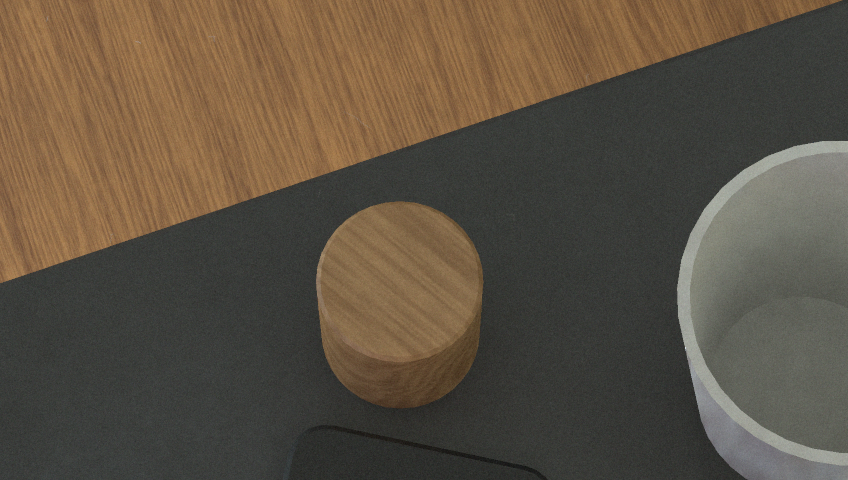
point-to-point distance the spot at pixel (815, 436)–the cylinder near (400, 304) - 12.0 cm
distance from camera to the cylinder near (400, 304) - 80.7 cm
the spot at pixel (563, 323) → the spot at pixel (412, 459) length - 5.7 cm
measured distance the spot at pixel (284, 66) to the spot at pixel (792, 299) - 96.0 cm
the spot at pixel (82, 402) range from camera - 85.2 cm
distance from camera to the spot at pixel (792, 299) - 85.6 cm
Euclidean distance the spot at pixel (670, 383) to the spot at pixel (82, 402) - 15.6 cm
